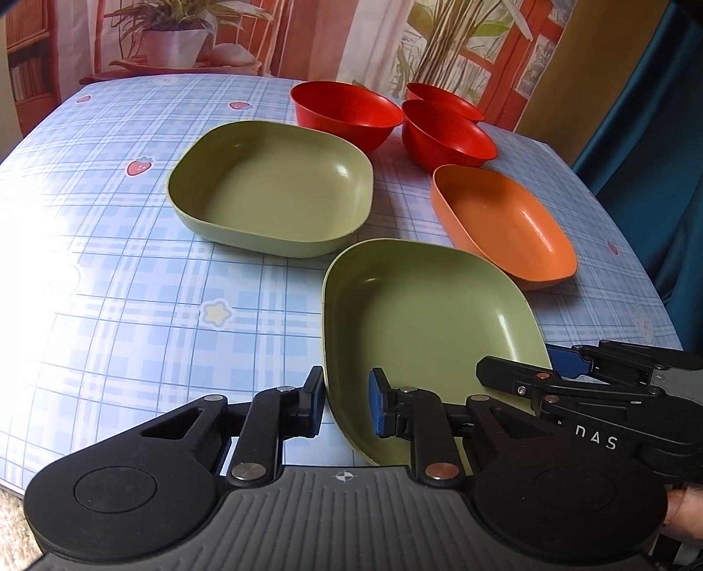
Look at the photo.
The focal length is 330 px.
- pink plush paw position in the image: Not visible
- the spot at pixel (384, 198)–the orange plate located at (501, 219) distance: 12.4 centimetres
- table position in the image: (110, 286)
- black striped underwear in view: False
